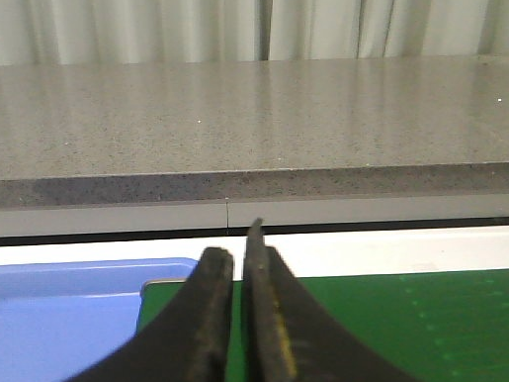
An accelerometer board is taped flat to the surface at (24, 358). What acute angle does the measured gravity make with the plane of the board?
~88°
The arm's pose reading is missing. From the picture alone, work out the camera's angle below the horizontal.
~29°
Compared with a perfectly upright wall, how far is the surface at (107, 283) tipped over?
~15°
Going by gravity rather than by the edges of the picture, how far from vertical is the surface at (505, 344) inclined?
~88°
